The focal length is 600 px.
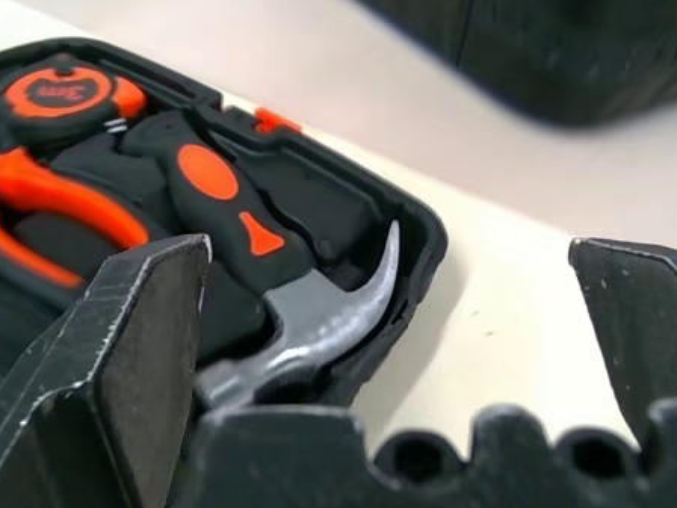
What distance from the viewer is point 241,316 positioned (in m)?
0.21

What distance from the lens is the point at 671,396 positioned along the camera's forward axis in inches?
2.92

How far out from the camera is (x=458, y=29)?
0.33m

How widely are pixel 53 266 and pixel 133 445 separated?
0.538 feet

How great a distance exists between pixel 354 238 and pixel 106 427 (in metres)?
0.18

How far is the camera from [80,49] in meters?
0.31

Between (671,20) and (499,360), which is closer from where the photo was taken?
(499,360)

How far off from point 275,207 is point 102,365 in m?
0.18

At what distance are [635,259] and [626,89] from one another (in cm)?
28.1

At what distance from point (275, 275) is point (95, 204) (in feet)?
0.25

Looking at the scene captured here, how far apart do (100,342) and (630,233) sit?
0.860 feet

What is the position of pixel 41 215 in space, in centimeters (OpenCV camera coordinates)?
(-11.5, -1.5, 23.5)

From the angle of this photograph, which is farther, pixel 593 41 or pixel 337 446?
pixel 593 41

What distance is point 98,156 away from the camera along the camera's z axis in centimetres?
25.9

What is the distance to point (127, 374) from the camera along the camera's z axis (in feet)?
0.22

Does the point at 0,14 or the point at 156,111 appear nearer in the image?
the point at 156,111

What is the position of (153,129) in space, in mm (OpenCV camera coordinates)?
(-84, -57, 275)

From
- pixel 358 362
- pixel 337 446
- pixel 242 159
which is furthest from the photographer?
pixel 242 159

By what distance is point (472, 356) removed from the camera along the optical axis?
216 mm

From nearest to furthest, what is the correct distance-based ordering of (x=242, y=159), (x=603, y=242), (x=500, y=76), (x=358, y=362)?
(x=603, y=242) < (x=358, y=362) < (x=242, y=159) < (x=500, y=76)

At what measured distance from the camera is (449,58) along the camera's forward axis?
0.38m

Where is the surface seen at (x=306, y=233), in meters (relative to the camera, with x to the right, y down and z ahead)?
(-0.013, -0.008, 0.239)

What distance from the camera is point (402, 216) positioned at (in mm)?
246
